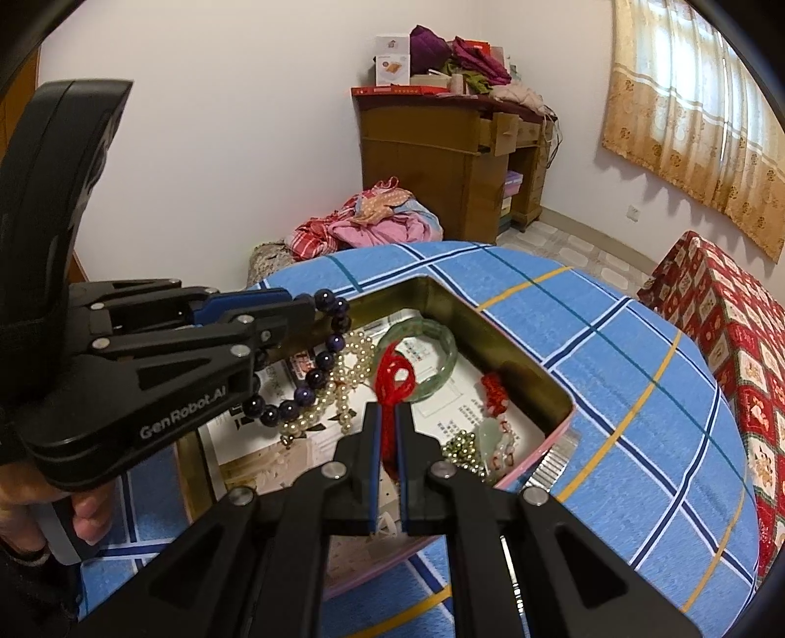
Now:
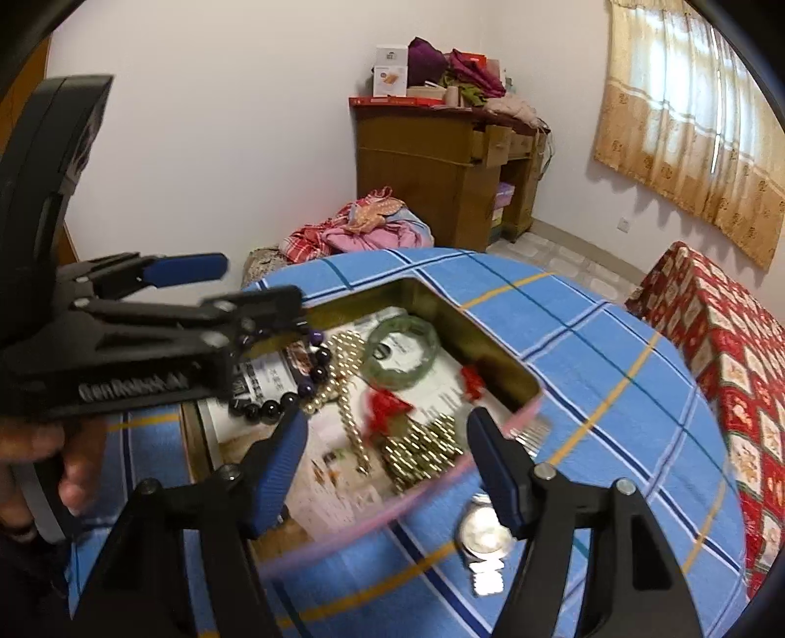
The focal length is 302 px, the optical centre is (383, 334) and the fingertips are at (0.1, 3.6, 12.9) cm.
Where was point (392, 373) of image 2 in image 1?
[406, 384]
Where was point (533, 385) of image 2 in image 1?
[563, 397]
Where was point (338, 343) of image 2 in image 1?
[346, 349]
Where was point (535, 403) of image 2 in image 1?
[567, 418]
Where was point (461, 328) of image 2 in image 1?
[480, 331]
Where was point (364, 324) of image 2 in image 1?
[375, 328]
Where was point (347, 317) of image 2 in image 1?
[356, 321]
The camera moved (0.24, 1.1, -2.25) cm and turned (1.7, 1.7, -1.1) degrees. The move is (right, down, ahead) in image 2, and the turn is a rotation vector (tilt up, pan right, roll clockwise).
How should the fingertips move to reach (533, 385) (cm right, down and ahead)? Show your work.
Match in image 1: (563, 397)
Lens distortion: too large to triangulate
Depth ~ 16.9 cm
Right of the camera ~ 9.3 cm
Down from the camera ~ 3.2 cm
From the fingertips = (right, down, depth) - fingertips = (9.3, 3.2, 16.9) - (0.1, 3.6, 12.9) = (9.2, -0.4, 4.0) cm
If I closed now, would that point be between the fingertips? no
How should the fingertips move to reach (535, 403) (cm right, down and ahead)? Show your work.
Match in image 1: (567, 418)
Lens distortion: too large to triangulate
Depth ~ 15.3 cm
Right of the camera ~ 8.6 cm
Down from the camera ~ 3.9 cm
From the fingertips = (right, down, depth) - fingertips = (8.6, 3.9, 15.3) - (0.1, 3.6, 12.9) = (8.5, 0.3, 2.4) cm
If I closed now, would that point be between the fingertips? no
